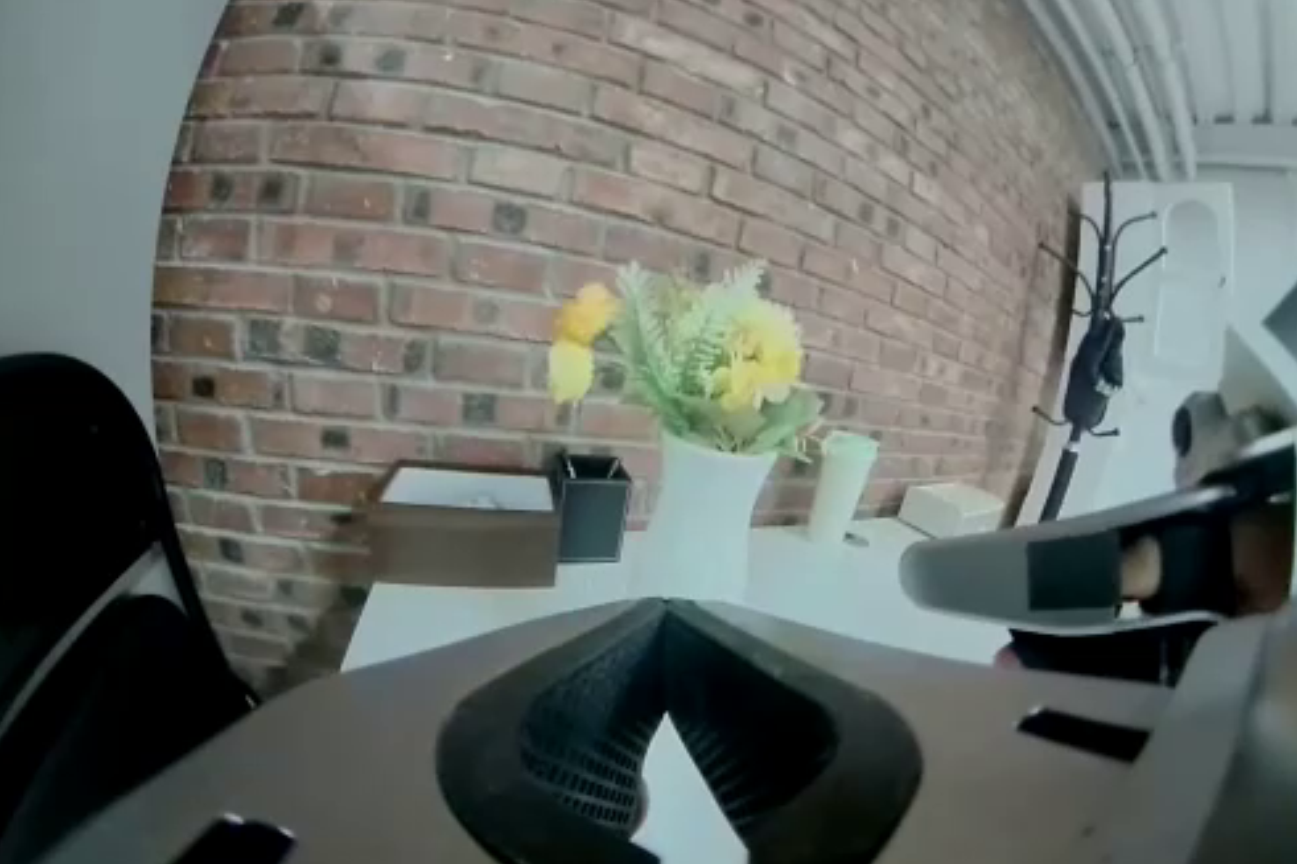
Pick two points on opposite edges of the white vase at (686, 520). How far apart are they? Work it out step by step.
Actual size ~ 6.4 cm
Endpoints: (654, 513), (746, 534)
Apparent size = sqrt((746 - 654)**2 + (534 - 513)**2) = 94 px
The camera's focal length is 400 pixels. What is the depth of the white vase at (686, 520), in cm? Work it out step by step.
Depth = focal length * actual size / apparent size = 400 * 6.4 / 94 = 27.2 cm
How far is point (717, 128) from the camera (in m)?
0.485
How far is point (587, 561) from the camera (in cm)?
48.0
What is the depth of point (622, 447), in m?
0.555
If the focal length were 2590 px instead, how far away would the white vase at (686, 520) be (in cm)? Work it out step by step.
Depth = focal length * actual size / apparent size = 2590 * 6.4 / 94 = 176.3 cm
